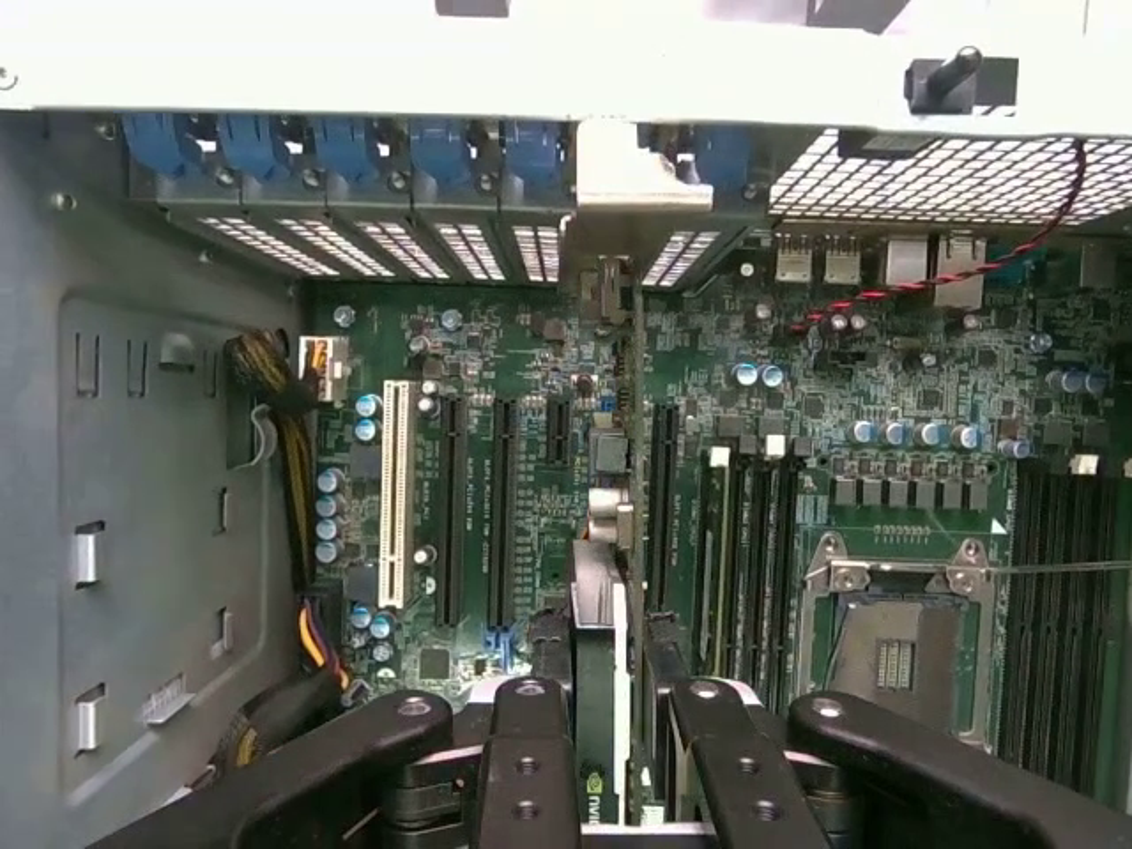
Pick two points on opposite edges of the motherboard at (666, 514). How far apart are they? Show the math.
True size ≈ 30.4 cm
Edges: (318, 510), (1114, 520)
Apparent size = √((1114 − 318)² + (520 − 510)²) = 796 px
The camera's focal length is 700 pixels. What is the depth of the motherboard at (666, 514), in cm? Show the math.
Distance = focal length × true size / apparent size = 700 × 30.4 / 796 = 26.7 cm
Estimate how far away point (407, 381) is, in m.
0.26
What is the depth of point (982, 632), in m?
0.27
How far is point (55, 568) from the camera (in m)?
0.14
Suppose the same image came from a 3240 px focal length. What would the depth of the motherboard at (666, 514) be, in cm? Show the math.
Distance = focal length × true size / apparent size = 3240 × 30.4 / 796 = 123.7 cm
